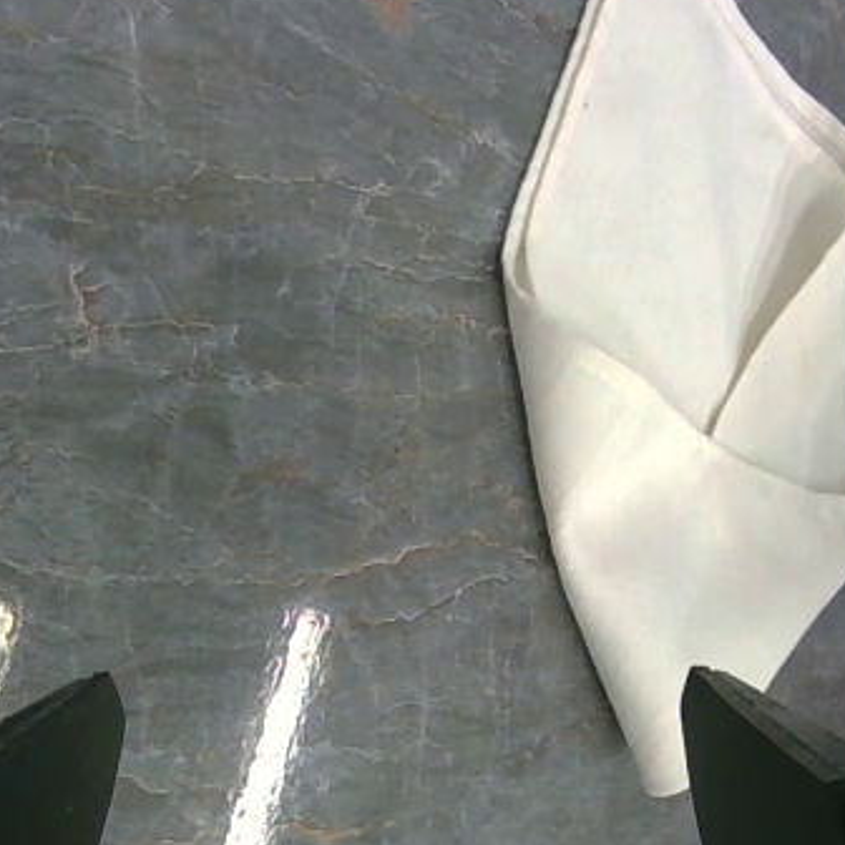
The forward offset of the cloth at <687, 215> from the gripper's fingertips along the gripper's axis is twelve inches.
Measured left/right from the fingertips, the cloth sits five inches right.
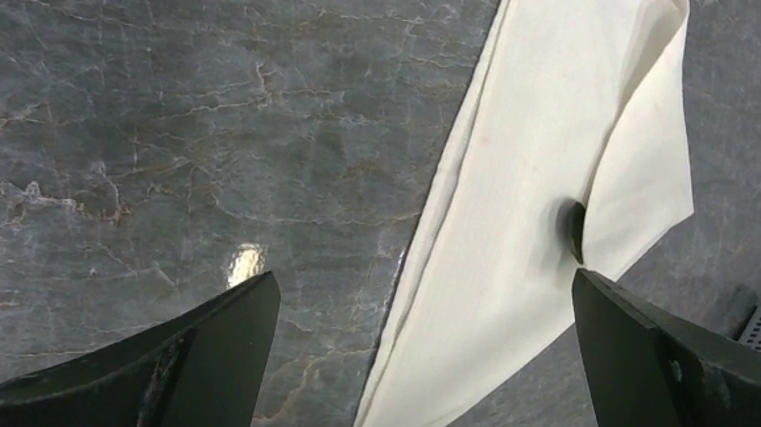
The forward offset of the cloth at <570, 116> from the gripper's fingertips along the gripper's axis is ten inches.
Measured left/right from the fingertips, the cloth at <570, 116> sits four inches right.
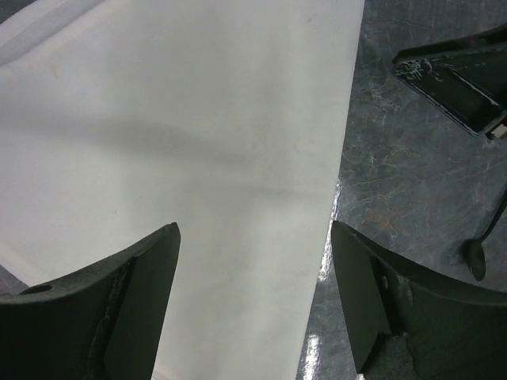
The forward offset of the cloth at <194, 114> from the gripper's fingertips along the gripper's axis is five inches.
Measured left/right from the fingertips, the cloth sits two inches left.
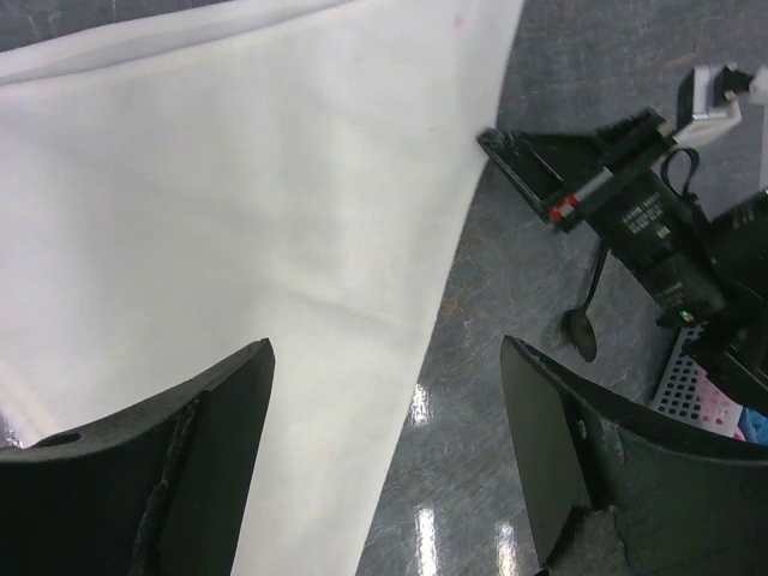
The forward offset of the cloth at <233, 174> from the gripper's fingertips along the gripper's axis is six inches.
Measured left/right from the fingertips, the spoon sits seven inches right.
